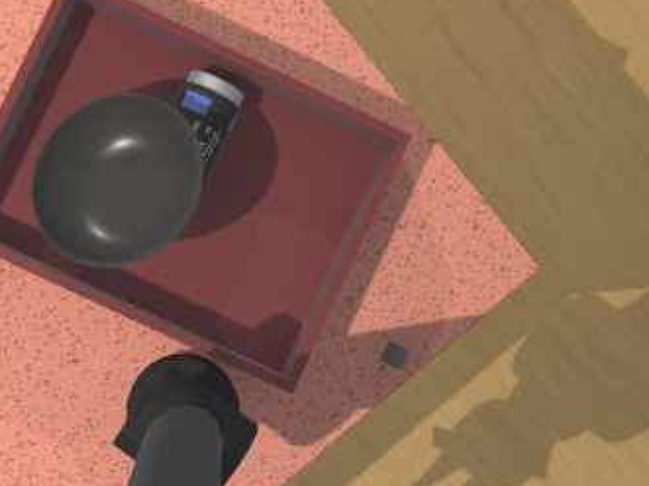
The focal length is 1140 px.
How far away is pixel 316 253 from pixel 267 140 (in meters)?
0.14

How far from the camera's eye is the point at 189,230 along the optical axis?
1.25 metres

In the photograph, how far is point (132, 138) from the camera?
3.881 ft

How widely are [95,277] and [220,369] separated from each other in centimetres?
17.0

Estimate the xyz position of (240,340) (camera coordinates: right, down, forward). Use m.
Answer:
(-0.093, 0.107, 1.252)

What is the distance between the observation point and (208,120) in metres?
1.18

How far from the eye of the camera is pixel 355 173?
127.4 cm

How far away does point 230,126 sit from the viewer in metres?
1.21

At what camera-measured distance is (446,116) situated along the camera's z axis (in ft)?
6.68

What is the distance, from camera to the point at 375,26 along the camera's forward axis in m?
2.02

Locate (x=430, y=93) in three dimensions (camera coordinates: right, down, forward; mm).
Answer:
(187, -267, 2034)

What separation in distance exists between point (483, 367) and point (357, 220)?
886 millimetres

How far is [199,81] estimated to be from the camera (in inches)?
46.86

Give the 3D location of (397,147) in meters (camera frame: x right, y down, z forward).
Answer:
(0.076, -0.100, 1.207)

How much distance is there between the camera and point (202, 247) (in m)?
1.25
